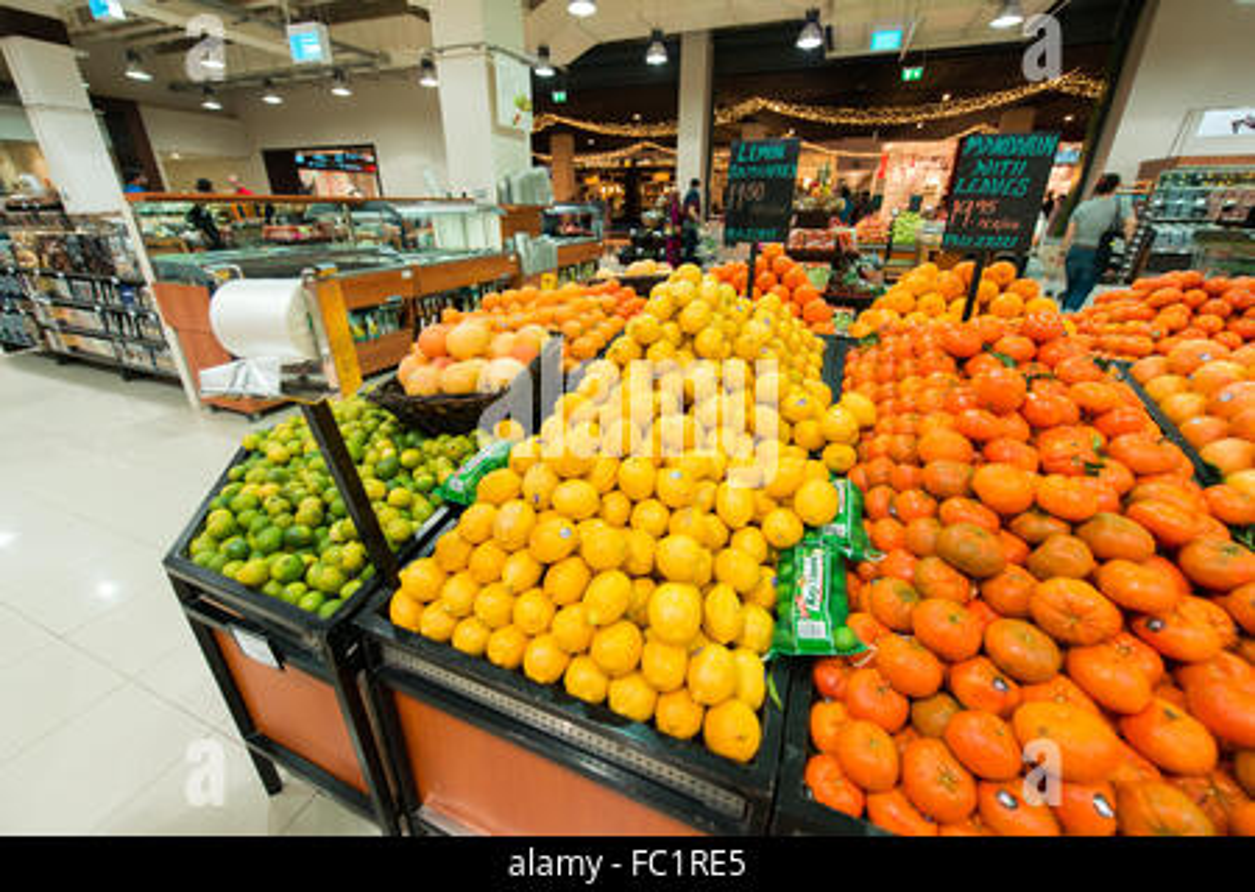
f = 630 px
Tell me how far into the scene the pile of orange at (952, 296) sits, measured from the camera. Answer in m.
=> Around 2.36 m.
